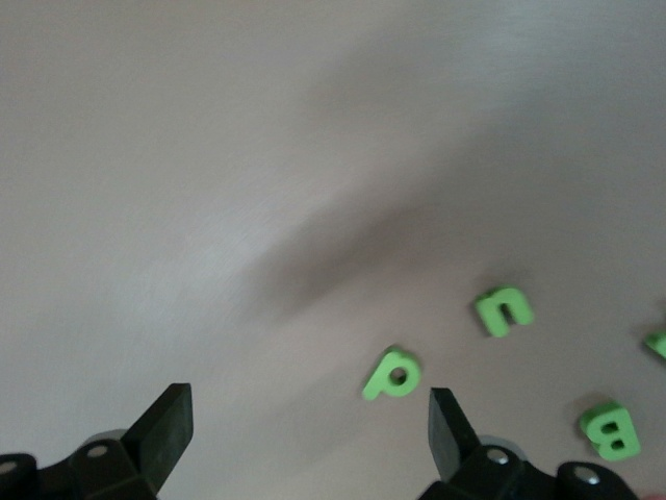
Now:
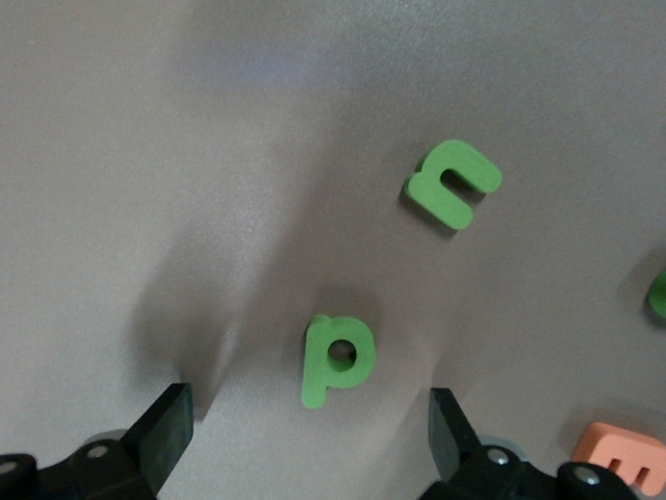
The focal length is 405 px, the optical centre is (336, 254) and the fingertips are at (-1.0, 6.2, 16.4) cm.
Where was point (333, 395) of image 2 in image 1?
[383, 397]
